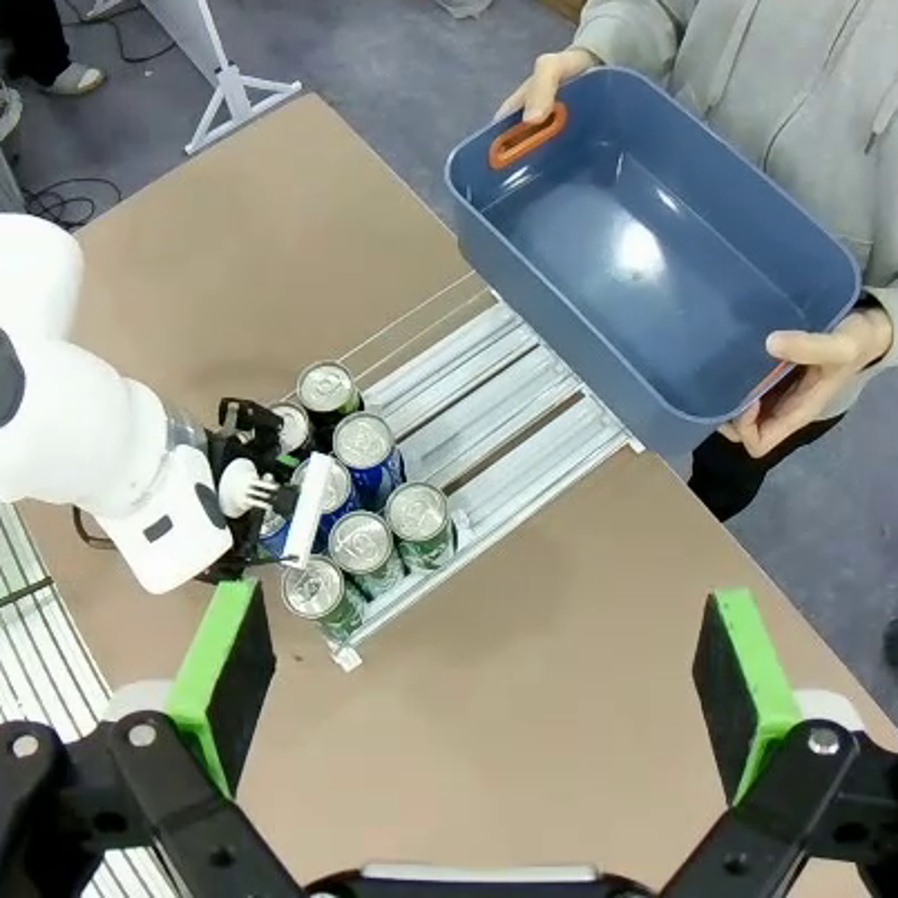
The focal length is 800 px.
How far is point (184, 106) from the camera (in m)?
2.248
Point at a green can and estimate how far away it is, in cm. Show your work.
Location: (418, 517)
Opposite edges: (394, 535), (449, 517)
Span in pixels = √((449 − 394)² + (535 − 517)²) = 58 px
True span ≈ 4.7 cm
Distance from the camera = focal length × true span ÷ span in pixels = 800 × 4.7 ÷ 58 = 64.8 cm
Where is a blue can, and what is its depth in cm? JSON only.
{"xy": [365, 445], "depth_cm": 67.3}
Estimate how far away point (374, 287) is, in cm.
90.6
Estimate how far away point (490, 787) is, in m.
0.672
